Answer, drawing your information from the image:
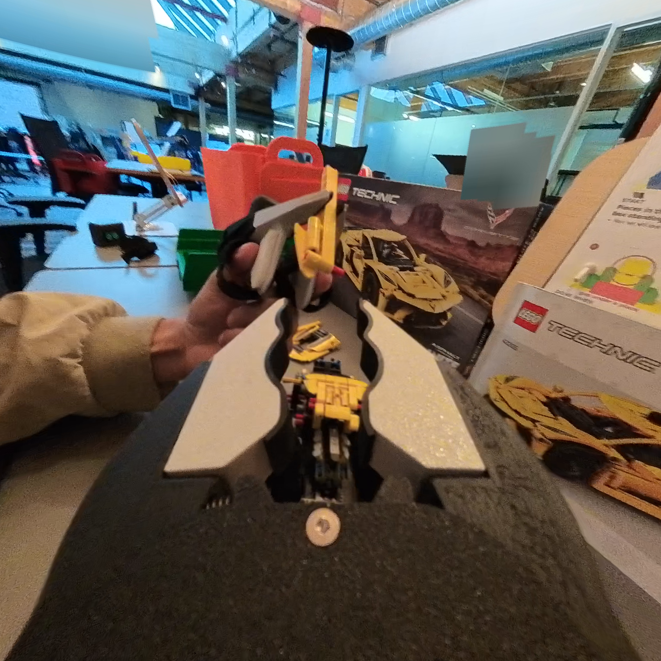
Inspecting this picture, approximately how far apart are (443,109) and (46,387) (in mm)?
5730

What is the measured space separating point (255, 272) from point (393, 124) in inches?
235.21

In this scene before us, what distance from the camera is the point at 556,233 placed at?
325 mm

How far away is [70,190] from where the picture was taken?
239.8 centimetres

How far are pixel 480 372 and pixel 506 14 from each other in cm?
494.3

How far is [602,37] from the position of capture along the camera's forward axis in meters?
2.741

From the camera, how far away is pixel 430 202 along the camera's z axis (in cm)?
43.1

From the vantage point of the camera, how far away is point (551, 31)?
9.613ft

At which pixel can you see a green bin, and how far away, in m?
(199, 258), 0.521 m

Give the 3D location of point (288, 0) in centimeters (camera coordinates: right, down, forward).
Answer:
(-59.4, -462.9, 399.2)

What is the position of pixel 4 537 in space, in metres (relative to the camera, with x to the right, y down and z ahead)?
(-0.239, 0.151, 0.203)

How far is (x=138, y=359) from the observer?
0.817 feet

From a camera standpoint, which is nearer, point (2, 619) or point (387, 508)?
point (387, 508)

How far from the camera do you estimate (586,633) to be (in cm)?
4.1

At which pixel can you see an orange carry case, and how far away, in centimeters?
(261, 178), 70.1 centimeters

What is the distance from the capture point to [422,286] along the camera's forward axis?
463 millimetres

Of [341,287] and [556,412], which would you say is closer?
[556,412]

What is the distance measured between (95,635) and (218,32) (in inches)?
291.88

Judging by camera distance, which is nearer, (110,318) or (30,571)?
(30,571)

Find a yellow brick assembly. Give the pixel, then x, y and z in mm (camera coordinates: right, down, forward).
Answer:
(319,233), at (-6, -53, 155)

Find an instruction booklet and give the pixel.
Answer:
(574, 378)
